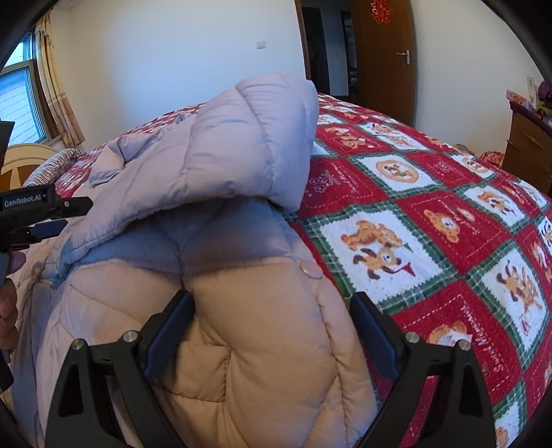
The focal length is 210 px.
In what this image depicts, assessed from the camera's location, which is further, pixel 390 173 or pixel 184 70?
pixel 184 70

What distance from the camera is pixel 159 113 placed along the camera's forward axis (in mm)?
1668

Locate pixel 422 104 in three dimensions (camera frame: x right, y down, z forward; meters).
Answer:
(1.473, -1.256, 1.337)

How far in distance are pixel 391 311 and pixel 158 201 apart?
0.460 feet

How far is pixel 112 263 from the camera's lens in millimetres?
107

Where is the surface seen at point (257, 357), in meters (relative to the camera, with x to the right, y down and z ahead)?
(-0.005, 0.050, 0.075)

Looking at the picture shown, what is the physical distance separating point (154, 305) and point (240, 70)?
2.272 meters

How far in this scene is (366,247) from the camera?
14.1 centimetres

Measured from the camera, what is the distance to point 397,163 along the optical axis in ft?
0.726

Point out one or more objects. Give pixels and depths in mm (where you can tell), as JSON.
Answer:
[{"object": "wooden dresser", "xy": [527, 145]}, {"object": "brown door", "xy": [382, 59]}, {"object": "folded sleeve", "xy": [214, 155], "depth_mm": 97}, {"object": "jacket", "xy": [262, 345], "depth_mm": 78}]

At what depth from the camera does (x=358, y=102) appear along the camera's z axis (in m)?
2.230

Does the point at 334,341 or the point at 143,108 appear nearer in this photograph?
the point at 334,341

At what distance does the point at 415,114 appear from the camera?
1.479m

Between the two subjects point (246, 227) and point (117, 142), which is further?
point (117, 142)

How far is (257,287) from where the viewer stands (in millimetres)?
97

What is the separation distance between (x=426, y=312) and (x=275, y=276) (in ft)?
0.318

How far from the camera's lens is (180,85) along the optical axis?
1554 mm

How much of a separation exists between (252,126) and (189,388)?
0.463ft
